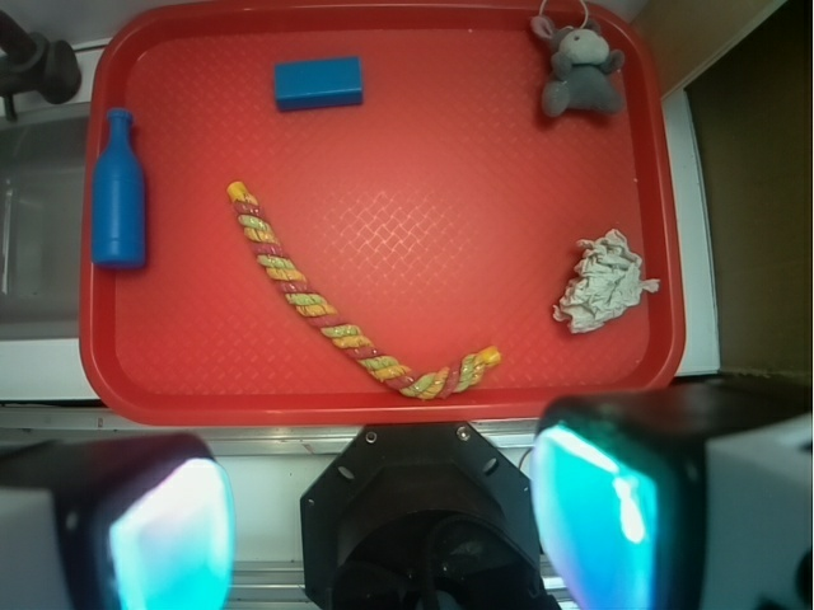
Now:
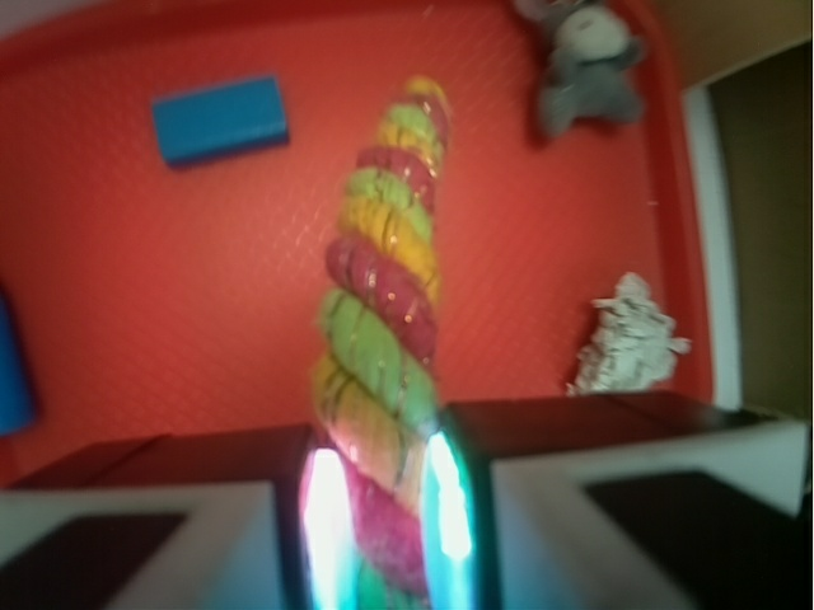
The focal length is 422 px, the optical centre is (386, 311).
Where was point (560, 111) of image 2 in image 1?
[557, 97]
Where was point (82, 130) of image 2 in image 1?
[222, 79]
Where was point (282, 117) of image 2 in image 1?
[360, 85]
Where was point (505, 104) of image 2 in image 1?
[519, 95]
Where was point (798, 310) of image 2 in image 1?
[762, 272]
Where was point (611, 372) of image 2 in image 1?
[585, 289]
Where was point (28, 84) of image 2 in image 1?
[190, 45]
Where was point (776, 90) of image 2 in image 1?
[738, 96]
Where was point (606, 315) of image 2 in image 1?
[586, 252]
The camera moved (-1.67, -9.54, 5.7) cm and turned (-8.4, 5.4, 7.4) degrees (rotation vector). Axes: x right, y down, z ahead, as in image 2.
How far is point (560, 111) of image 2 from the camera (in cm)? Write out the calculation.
Match in image 1: (557, 97)
Lens distortion: small
Without the rotation = (557, 97) rotated by (8.4, -5.4, -7.4) degrees = (492, 1)
Disparity in y = 1 − 111 = -110 px
Pixels from centre = 1 − 311 = -310 px
Depth = (focal length × move down − pixels from centre × move ahead) ÷ disparity = (422 × (-9.54) − (-310) × 5.7) ÷ (-110) = (-4025.88 − (-1767)) ÷ (-110) = -2258.88 ÷ (-110) = 20.5 cm
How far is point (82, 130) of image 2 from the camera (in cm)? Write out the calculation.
Match in image 1: (222, 79)
Lens distortion: too large to triangulate
Depth by eye ≈ 18.4 cm
